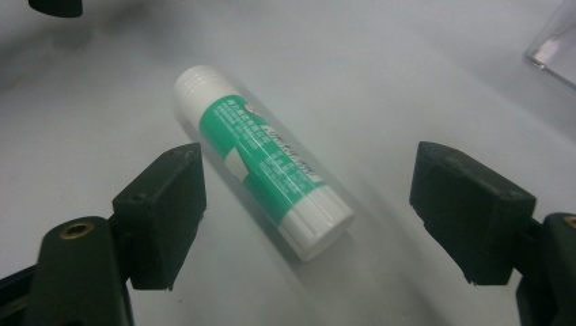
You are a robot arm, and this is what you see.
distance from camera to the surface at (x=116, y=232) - 2.7 in.
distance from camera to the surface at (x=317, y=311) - 4.1 in.
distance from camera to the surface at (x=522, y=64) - 5.8 in.
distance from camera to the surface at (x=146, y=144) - 5.7 in.
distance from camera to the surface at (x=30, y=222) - 5.1 in.
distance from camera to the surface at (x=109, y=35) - 7.3 in.
